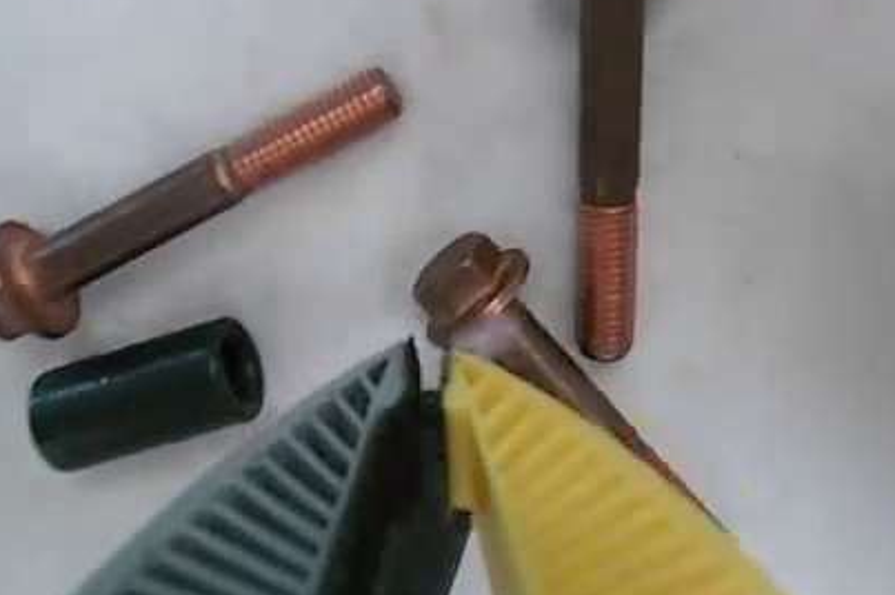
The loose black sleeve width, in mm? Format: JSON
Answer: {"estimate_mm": 18}
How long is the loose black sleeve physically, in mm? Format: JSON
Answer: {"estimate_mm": 41}
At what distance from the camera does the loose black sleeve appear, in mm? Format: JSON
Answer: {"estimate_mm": 171}
